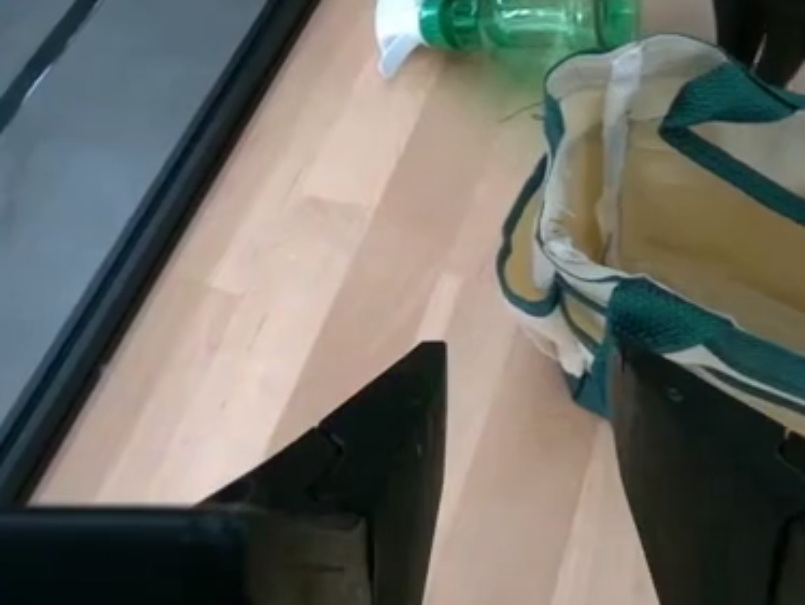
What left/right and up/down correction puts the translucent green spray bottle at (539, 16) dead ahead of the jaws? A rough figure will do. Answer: 3 centimeters to the right / 5 centimeters up
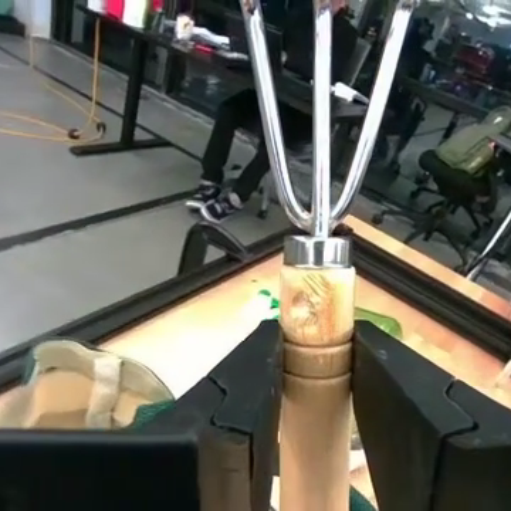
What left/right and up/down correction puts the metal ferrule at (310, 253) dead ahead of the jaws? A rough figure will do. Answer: 0 centimeters to the left / 2 centimeters up
